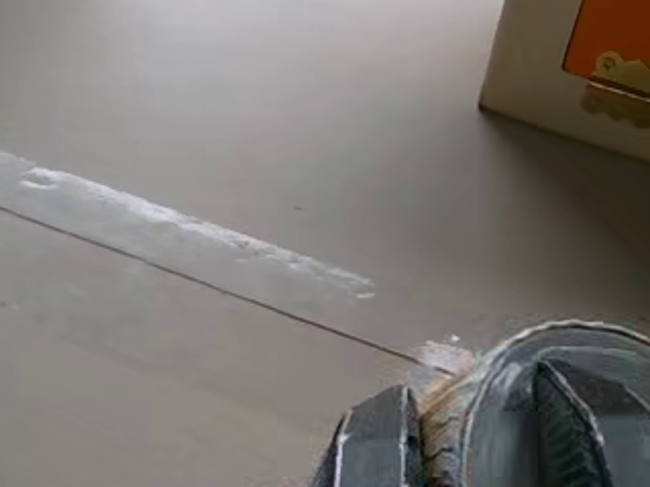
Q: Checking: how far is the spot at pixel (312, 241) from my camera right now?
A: Roughly 0.242 m
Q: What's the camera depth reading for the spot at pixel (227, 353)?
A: Roughly 0.209 m
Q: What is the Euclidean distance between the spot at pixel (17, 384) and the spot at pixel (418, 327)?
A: Roughly 0.103 m
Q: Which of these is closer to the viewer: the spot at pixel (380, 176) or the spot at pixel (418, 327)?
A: The spot at pixel (418, 327)
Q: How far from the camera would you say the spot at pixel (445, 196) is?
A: Roughly 0.263 m
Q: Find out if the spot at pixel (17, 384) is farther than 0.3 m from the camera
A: Nope
